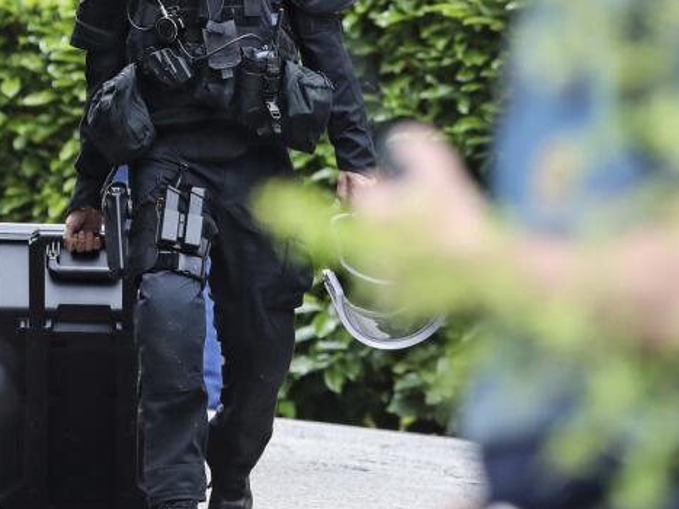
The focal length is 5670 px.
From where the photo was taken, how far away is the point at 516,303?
4242mm

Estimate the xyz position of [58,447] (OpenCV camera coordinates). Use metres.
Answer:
(-0.89, 0.61, 18.04)

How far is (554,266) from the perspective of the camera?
4.33 m

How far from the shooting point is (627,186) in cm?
480

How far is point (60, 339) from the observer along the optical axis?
59.8 ft

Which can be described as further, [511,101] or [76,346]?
[76,346]

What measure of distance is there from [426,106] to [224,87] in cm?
875

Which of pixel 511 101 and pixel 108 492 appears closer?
pixel 511 101

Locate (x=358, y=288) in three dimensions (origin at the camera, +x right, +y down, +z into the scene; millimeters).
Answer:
(82, 148, 24616)

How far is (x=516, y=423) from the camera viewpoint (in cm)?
543

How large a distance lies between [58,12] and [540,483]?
901 inches

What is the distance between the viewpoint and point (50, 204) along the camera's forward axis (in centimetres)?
2791

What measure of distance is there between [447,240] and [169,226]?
1303cm

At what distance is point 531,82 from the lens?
17.1 ft

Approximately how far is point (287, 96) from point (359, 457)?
21.5ft

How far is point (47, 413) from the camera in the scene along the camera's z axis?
58.9ft

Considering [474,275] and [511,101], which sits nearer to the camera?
[474,275]

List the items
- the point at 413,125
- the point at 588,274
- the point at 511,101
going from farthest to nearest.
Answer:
the point at 413,125 → the point at 511,101 → the point at 588,274

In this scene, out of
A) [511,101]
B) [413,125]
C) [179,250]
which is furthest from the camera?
[413,125]

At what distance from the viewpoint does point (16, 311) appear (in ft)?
60.1

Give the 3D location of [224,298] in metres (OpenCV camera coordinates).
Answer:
(-0.36, 0.14, 17.74)

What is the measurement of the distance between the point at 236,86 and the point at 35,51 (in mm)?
11084

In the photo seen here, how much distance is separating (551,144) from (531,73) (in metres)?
0.40
